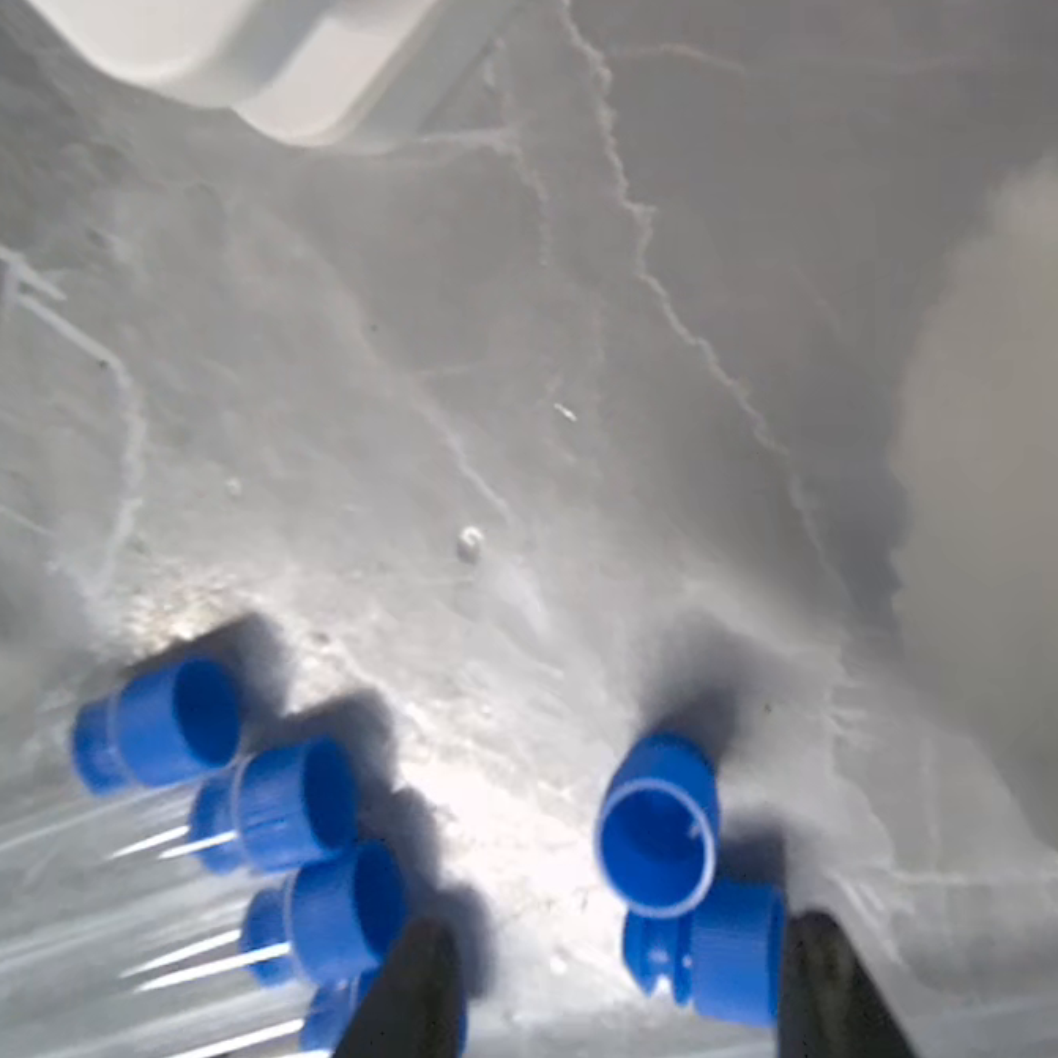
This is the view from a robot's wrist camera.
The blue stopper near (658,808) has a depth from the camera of 136 millimeters.
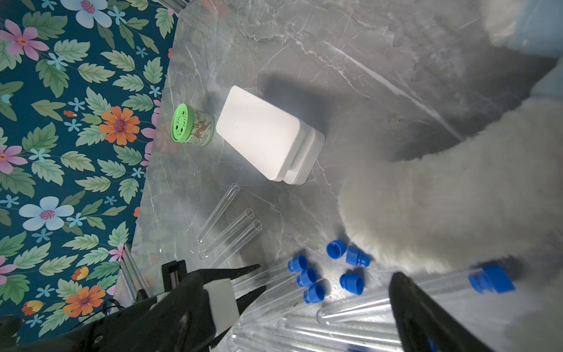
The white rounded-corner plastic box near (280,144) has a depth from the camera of 202 millimeters.
